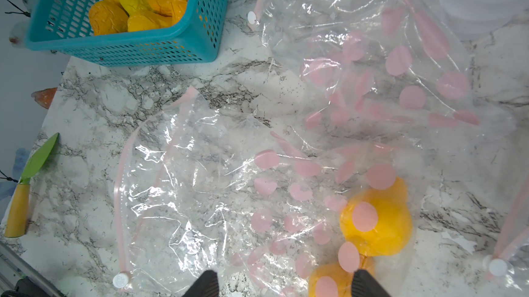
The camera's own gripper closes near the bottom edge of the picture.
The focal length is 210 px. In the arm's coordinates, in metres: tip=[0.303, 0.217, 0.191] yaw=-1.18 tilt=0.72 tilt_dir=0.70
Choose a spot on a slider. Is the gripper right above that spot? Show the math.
Slider: pixel (120, 280)
Where the gripper would land: (316, 239)
Error right in the image ≈ -0.203 m
Error up in the image ≈ -0.036 m
Image right, in the arm's axes = (cos(yaw), sin(yaw)) = (cos(-1.18), sin(-1.18)) = (0.381, -0.925)
Image up, in the arm's axes = (-sin(yaw), cos(yaw)) = (0.925, 0.381)
Move = error right × image right + error up × image up = -0.203 × (0.381, -0.925) + (-0.036) × (0.925, 0.381) = (-0.111, 0.174) m
New position = tip + move = (0.303, 0.217) + (-0.111, 0.174) = (0.192, 0.391) m
Distance to move = √((-0.111)² + 0.174²) = 0.206 m
Lined up (within 0.02 m)? 0.206 ≥ 0.02, so no
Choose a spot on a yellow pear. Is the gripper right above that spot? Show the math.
Yellow pear: pixel (378, 218)
Where the gripper would land: (316, 239)
Error right in the image ≈ 0.064 m
Error up in the image ≈ 0.027 m
Image right, in the arm's axes = (cos(yaw), sin(yaw)) = (cos(-1.18), sin(-1.18)) = (0.381, -0.925)
Image up, in the arm's axes = (-sin(yaw), cos(yaw)) = (0.925, 0.381)
Move = error right × image right + error up × image up = 0.064 × (0.381, -0.925) + 0.027 × (0.925, 0.381) = (0.049, -0.049) m
New position = tip + move = (0.303, 0.217) + (0.049, -0.049) = (0.352, 0.168) m
Distance to move = √(0.049² + (-0.049)²) = 0.069 m
Lined up (within 0.02 m)? 0.069 ≥ 0.02, so no
